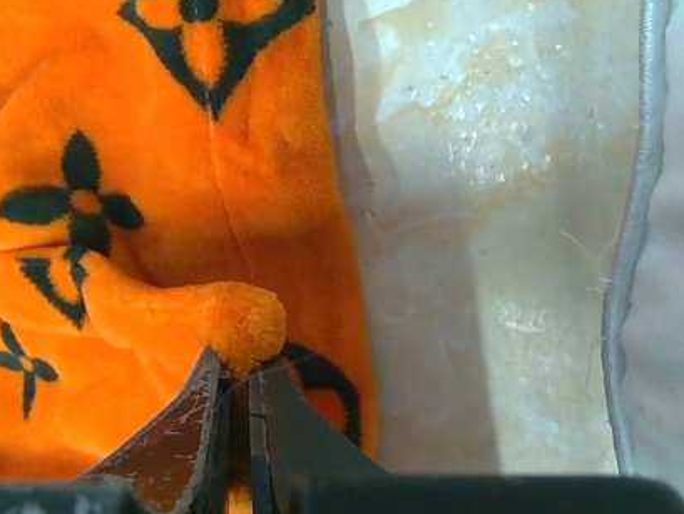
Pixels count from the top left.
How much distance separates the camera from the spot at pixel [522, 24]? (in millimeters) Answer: 173 mm
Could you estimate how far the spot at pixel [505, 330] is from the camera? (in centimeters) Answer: 19.6 cm
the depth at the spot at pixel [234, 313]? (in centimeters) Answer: 13.9 cm
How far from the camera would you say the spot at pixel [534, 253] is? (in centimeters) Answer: 18.7 cm
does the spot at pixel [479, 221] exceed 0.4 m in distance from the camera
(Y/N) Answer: N
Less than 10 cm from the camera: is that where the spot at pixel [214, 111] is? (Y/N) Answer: N
